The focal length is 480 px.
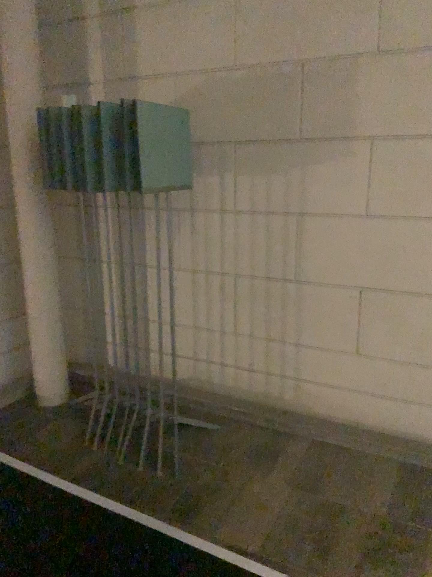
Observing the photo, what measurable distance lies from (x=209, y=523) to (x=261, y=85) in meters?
2.25

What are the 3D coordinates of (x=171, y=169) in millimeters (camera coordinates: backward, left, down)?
(-2400, 221, -566)

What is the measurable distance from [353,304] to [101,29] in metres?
2.34

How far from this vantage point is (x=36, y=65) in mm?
2746

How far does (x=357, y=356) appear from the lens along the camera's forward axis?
2764mm

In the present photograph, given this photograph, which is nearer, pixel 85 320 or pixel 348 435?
pixel 348 435

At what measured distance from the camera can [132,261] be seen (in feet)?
10.9

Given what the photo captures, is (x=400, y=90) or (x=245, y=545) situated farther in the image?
(x=400, y=90)

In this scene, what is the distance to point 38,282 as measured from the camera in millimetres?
2990

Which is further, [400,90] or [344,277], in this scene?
[344,277]

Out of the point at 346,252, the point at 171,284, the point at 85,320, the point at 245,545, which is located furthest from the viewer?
the point at 85,320

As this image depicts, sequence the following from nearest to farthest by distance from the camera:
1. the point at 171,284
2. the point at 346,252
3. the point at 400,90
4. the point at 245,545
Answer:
the point at 245,545
the point at 400,90
the point at 346,252
the point at 171,284

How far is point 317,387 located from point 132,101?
1.93 m

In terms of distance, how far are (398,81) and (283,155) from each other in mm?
682

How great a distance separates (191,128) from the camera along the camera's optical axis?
115 inches

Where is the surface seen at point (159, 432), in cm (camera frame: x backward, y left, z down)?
(-277, 32, 87)

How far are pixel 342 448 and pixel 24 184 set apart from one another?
7.85ft

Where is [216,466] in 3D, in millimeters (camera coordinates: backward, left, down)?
(-2504, -5, 963)

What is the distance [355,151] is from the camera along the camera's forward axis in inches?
99.6

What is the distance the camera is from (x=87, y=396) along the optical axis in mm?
3119

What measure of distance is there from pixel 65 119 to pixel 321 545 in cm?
227

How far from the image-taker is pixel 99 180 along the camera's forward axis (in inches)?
91.8

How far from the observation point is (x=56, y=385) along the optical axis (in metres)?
3.11
